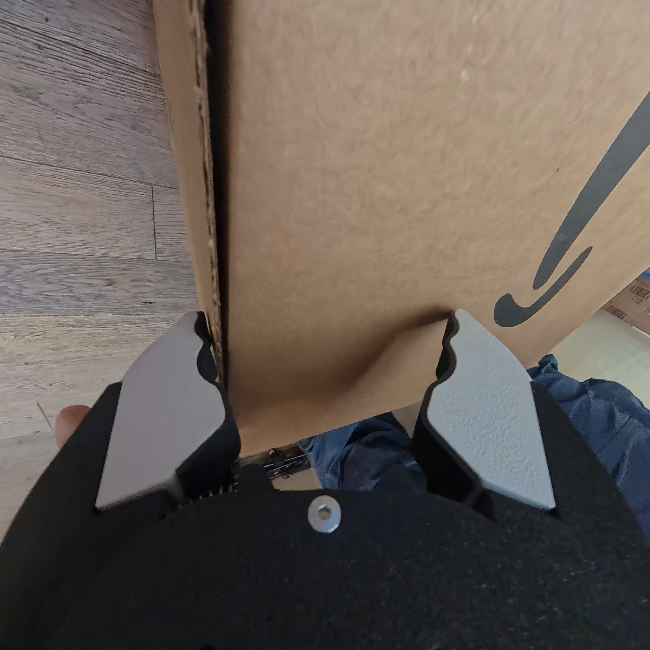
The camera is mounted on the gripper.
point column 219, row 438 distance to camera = 2.7 inches
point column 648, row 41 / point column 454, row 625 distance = 5.4 inches
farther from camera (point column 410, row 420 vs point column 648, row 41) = point column 410, row 420
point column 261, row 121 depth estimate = 2.1 inches
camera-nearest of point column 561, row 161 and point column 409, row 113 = point column 409, row 113
